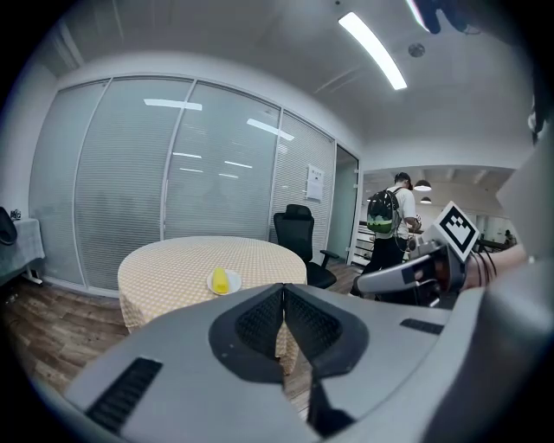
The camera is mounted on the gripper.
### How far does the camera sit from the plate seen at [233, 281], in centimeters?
44.6 centimeters

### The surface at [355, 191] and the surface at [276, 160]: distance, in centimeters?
185.7 centimeters

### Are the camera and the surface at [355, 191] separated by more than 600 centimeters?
No

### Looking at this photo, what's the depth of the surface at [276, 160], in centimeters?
139.7 centimeters

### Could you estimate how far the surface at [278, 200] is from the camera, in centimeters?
148.5 centimeters

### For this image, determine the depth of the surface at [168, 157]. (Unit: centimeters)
88.2 centimeters

